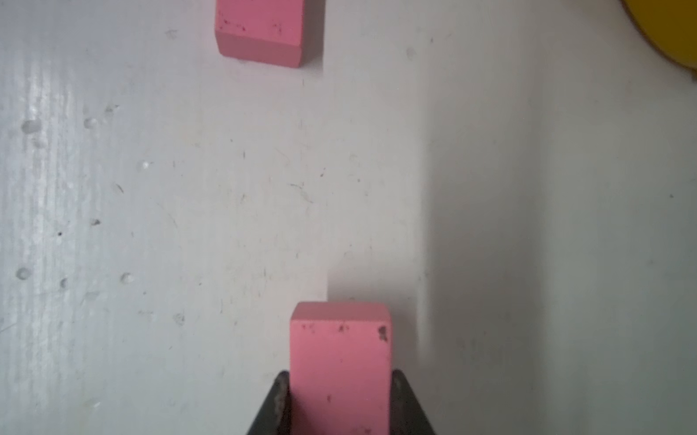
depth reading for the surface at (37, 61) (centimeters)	9.4
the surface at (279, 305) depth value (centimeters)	11.4
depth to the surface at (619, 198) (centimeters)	16.5
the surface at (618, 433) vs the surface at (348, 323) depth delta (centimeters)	7.9
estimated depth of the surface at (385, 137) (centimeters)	12.8
